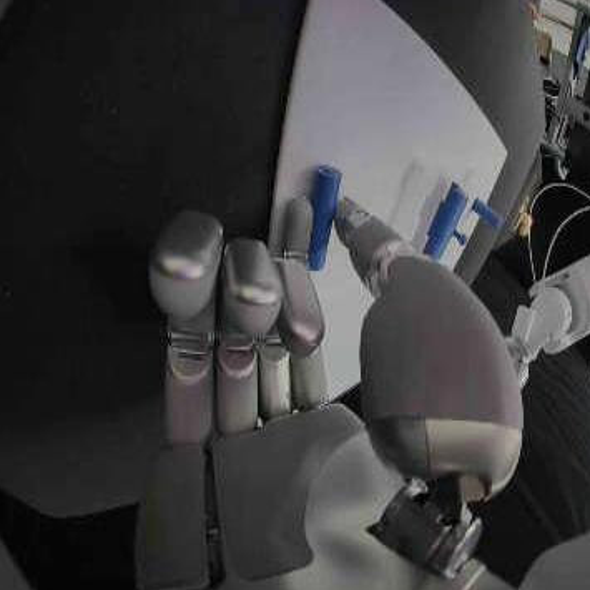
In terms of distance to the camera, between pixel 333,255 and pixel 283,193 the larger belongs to pixel 333,255.
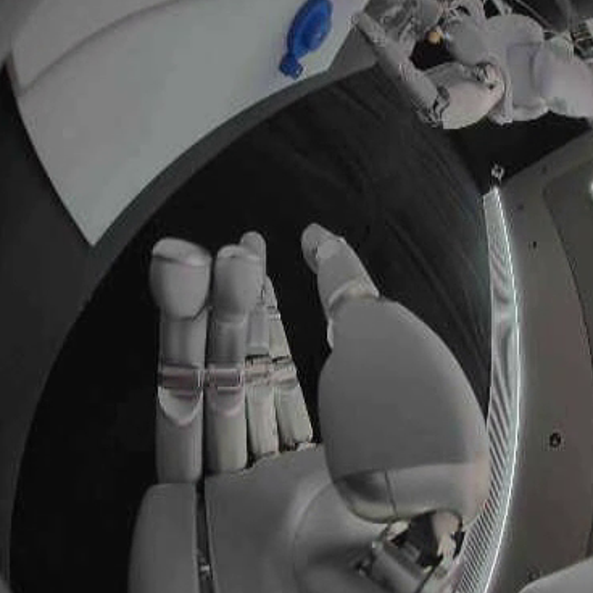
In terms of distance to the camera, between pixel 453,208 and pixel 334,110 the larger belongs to pixel 453,208.
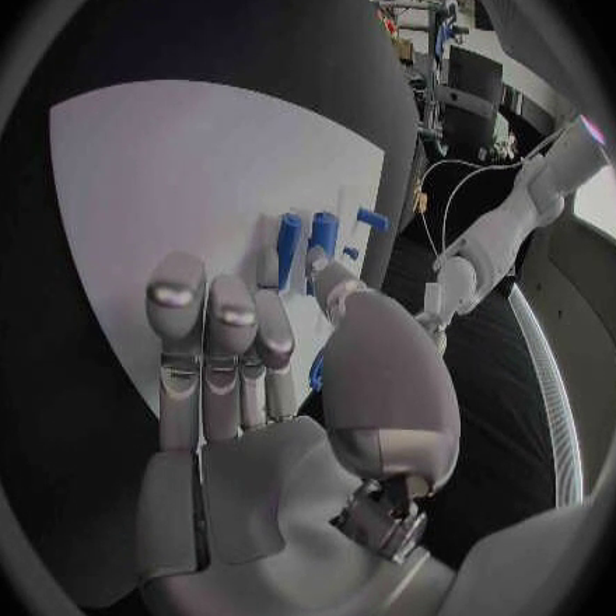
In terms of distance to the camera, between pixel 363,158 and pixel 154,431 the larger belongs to pixel 363,158.
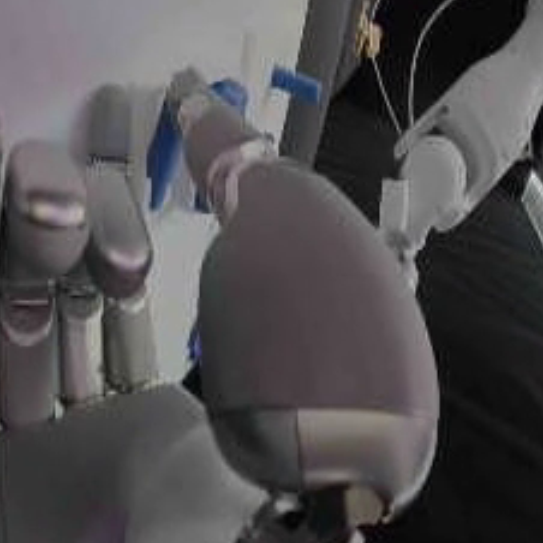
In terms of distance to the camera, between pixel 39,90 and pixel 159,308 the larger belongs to pixel 159,308.
